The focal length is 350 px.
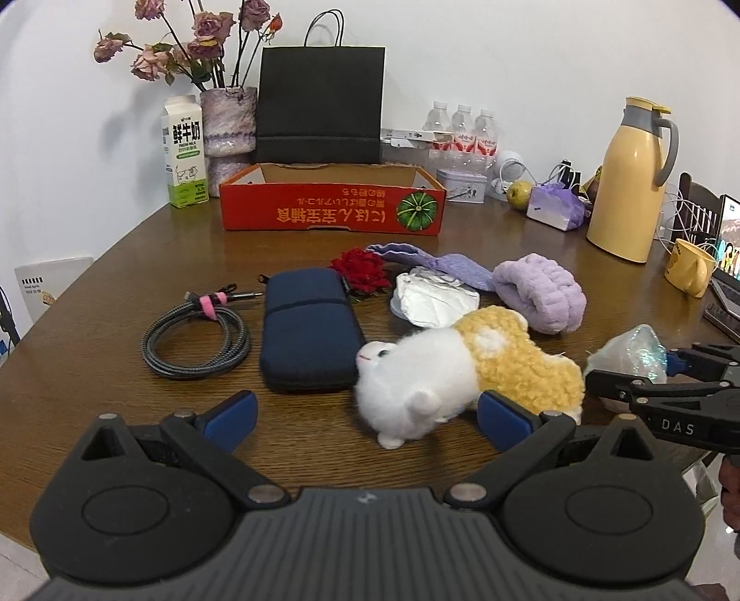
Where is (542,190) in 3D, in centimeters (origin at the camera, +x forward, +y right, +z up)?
(61.3, 35.8, 24.3)

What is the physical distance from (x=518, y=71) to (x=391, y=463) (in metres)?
0.943

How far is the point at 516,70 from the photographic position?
67.5cm

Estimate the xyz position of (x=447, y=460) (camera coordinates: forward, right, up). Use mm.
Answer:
(179, 45, -86)

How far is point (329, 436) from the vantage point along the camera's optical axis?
19.1 centimetres

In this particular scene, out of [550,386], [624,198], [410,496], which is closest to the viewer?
[410,496]

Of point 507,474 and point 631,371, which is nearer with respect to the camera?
point 507,474

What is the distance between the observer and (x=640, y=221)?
1.524ft

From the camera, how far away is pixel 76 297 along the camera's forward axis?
0.989 feet

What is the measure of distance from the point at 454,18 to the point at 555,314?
788 mm

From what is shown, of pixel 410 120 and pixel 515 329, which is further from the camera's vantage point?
pixel 410 120

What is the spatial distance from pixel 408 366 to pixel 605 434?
113 millimetres

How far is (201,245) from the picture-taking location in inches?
17.07

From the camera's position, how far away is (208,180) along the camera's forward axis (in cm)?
66.0

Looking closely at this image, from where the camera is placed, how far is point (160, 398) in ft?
0.656

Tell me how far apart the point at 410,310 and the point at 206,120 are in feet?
1.994

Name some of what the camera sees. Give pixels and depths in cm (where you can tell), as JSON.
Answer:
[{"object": "yellow mug", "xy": [692, 268]}, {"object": "coiled cable", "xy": [197, 335]}, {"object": "open red cardboard box", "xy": [333, 208], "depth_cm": 46.8}, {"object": "navy pouch", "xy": [308, 328], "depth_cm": 23.4}, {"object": "lilac cloth", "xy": [444, 266], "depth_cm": 30.3}, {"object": "laptop", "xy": [726, 287]}]

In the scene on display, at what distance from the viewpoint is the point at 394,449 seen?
18.5cm
